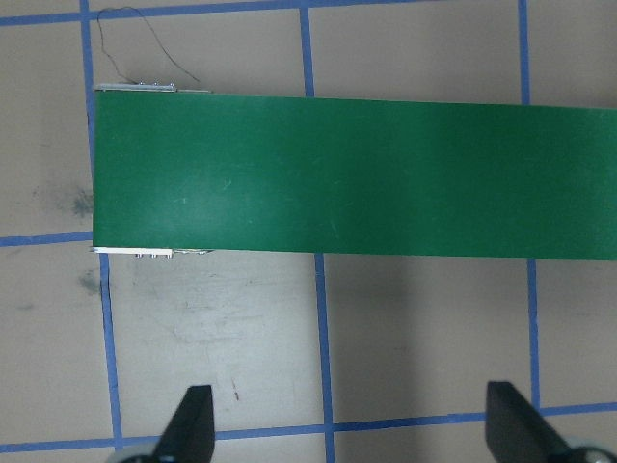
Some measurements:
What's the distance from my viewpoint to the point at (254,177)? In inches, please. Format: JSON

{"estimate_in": 16.9}

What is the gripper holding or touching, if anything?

Nothing that can be seen.

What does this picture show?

A long, flat green strip lies across a pale surface marked with a grid of blue lines, with dark gripper fingers visible at the bottom edge.

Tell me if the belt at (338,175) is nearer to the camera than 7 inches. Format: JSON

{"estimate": false}

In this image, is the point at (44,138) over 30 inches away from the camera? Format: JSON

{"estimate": false}

